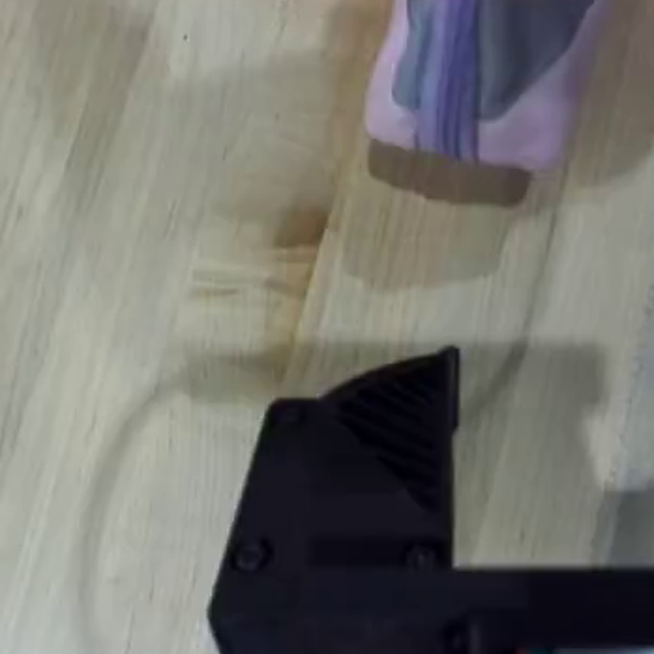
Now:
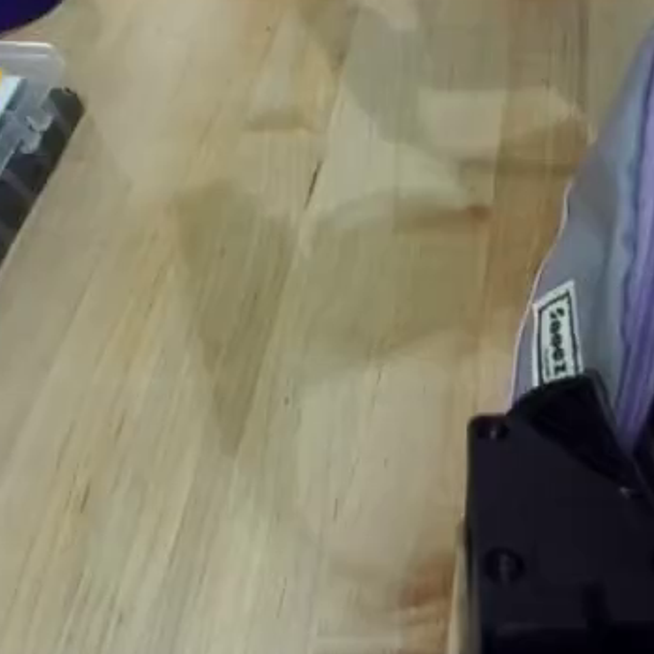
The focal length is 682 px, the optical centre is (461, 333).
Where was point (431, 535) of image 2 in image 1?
[312, 190]
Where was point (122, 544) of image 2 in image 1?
[18, 148]
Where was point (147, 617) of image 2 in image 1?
[43, 216]
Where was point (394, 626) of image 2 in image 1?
[268, 260]
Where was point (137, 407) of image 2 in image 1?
[31, 16]
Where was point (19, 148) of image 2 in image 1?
out of view
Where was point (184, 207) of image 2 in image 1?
out of view
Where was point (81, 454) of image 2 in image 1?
out of view
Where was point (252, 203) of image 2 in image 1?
out of view
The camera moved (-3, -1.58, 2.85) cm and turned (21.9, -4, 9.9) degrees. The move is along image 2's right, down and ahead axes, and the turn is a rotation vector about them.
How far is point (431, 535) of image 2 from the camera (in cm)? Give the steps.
Match in image 1: (312, 190)
Lens distortion: small
Without the rotation = (312, 190) rotated by (-21.9, 4, -9.9) degrees = (362, 476)
Disparity in x = 362 - 431 = -69 px
Pixels from centre = 362 - 461 = -99 px
Depth = (focal length * move right - pixels from centre * move ahead) / disparity = (682 * (-3) - (-99) * 2.85) / (-69) = (-2046 - (-282.15)) / (-69) = -1763.85 / (-69) = 25.6 cm
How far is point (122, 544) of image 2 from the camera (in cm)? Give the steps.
Match in image 1: (18, 148)
Lens distortion: small
Without the rotation = (18, 148) rotated by (-21.9, 4, -9.9) degrees = (84, 485)
Disparity in y = 485 - 544 = -59 px
Pixels from centre = 485 - 333 = 152 px
Depth = (focal length * move down - pixels from centre * move ahead) / disparity = (682 * (-1.58) - 152 * 2.85) / (-59) = (-1077.56 - 433.2) / (-59) = -1510.76 / (-59) = 25.6 cm
